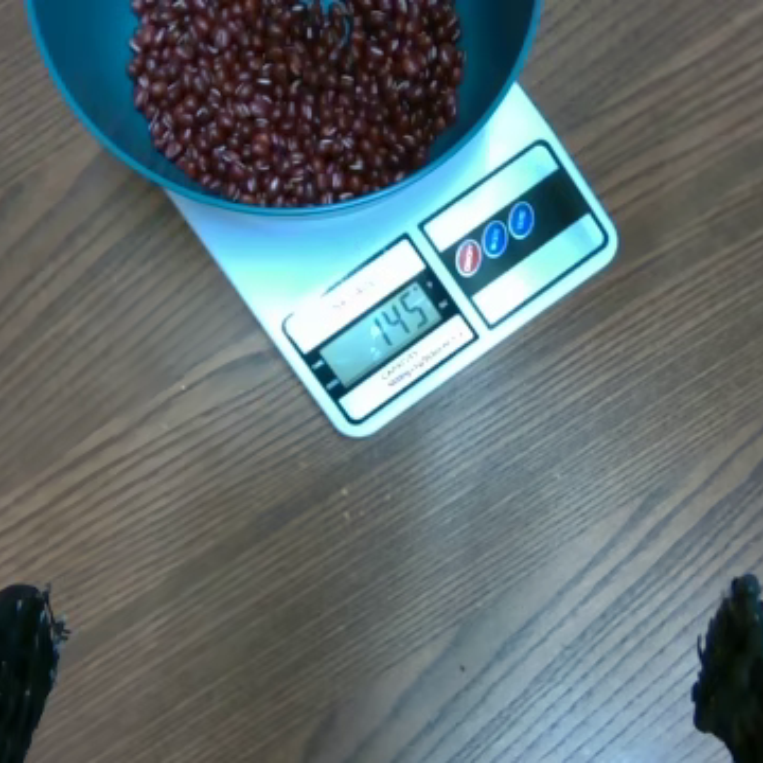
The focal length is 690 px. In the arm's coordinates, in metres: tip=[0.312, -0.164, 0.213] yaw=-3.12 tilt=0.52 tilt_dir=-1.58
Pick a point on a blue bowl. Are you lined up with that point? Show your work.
Blue bowl: at (503, 32)
Going straight down, the gripper lands at: (378, 487)
Error right in the image ≈ 0.043 m
Error up in the image ≈ 0.173 m
Image right, in the arm's axes = (cos(yaw), sin(yaw)) = (cos(-3.12), sin(-3.12)) = (-1.000, -0.022)
Image up, in the arm's axes = (-sin(yaw), cos(yaw)) = (0.022, -1.000)
Move = error right × image right + error up × image up = 0.043 × (-1.000, -0.022) + 0.173 × (0.022, -1.000) = (-0.039, -0.174) m
Target = tip + move = (0.312, -0.164) + (-0.039, -0.174) = (0.273, -0.338) m
Distance to move = √((-0.039)² + (-0.174)²) = 0.178 m
Lined up (within 0.02 m)? 0.178 ≥ 0.02, so no
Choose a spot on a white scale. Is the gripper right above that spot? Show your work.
White scale: at (391, 287)
Going straight down, the gripper lands at: (378, 487)
Error right in the image ≈ 0.003 m
Error up in the image ≈ 0.088 m
Image right, in the arm's axes = (cos(yaw), sin(yaw)) = (cos(-3.12), sin(-3.12)) = (-1.000, -0.022)
Image up, in the arm's axes = (-sin(yaw), cos(yaw)) = (0.022, -1.000)
Move = error right × image right + error up × image up = 0.003 × (-1.000, -0.022) + 0.088 × (0.022, -1.000) = (-0.001, -0.088) m
Target = tip + move = (0.312, -0.164) + (-0.001, -0.088) = (0.311, -0.252) m
Distance to move = √((-0.001)² + (-0.088)²) = 0.088 m
Lined up (within 0.02 m)? 0.088 ≥ 0.02, so no
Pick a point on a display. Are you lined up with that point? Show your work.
Display: at (384, 331)
Going straight down, the gripper lands at: (378, 487)
Error right in the image ≈ 0.000 m
Error up in the image ≈ 0.069 m
Image right, in the arm's axes = (cos(yaw), sin(yaw)) = (cos(-3.12), sin(-3.12)) = (-1.000, -0.022)
Image up, in the arm's axes = (-sin(yaw), cos(yaw)) = (0.022, -1.000)
Move = error right × image right + error up × image up = 0.000 × (-1.000, -0.022) + 0.069 × (0.022, -1.000) = (0.002, -0.069) m
Target = tip + move = (0.312, -0.164) + (0.002, -0.069) = (0.314, -0.233) m
Distance to move = √(0.002² + (-0.069)²) = 0.069 m
Lined up (within 0.02 m)? 0.069 ≥ 0.02, so no
